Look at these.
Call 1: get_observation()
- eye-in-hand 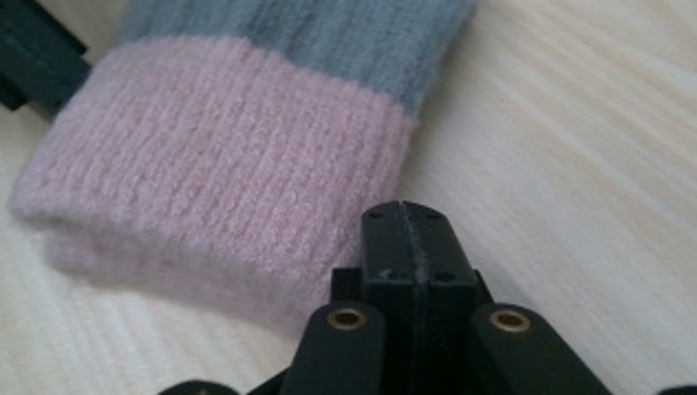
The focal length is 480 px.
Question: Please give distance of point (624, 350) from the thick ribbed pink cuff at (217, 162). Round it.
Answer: 11 cm.

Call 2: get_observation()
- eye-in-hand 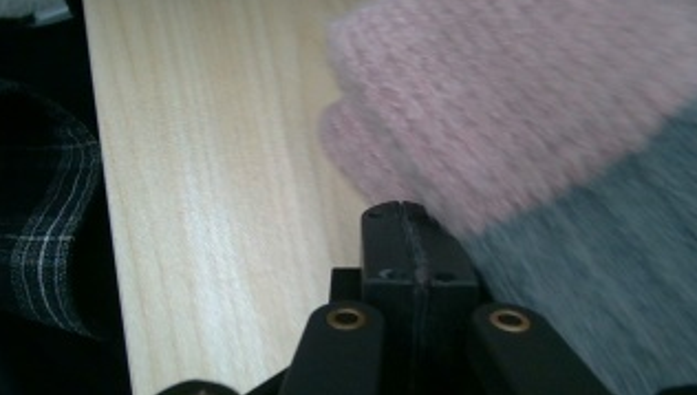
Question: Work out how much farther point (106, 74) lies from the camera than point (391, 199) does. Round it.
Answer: 5 cm.

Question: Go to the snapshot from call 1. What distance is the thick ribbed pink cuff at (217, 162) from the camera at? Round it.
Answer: 12 cm.

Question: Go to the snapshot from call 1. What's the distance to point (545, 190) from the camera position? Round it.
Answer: 13 cm.

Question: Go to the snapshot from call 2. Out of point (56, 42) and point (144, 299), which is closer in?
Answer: Point (144, 299).

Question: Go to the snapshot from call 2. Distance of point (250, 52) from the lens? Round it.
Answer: 15 cm.

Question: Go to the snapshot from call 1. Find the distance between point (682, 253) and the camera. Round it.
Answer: 12 cm.

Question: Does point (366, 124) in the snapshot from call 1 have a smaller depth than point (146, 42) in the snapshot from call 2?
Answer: Yes.

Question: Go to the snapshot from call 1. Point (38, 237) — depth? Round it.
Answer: 14 cm.

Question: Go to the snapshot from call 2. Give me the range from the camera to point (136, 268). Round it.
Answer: 13 cm.

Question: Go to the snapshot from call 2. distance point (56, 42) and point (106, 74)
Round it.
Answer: 11 cm.

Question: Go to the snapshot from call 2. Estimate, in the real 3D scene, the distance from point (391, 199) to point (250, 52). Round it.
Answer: 8 cm.

